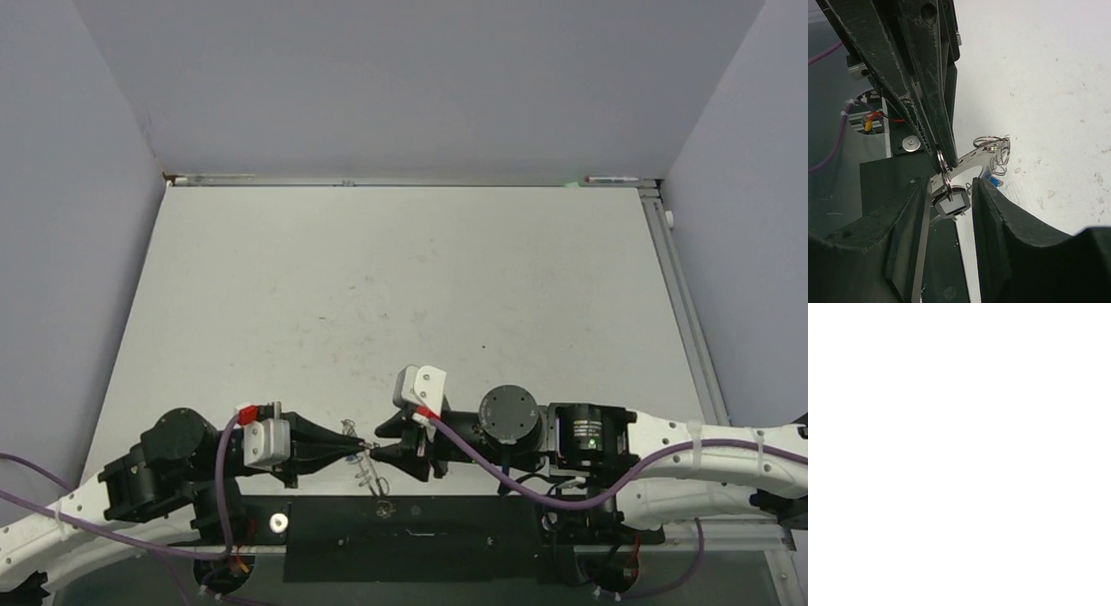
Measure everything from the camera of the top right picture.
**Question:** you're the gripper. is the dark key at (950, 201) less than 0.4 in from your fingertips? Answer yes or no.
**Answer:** No

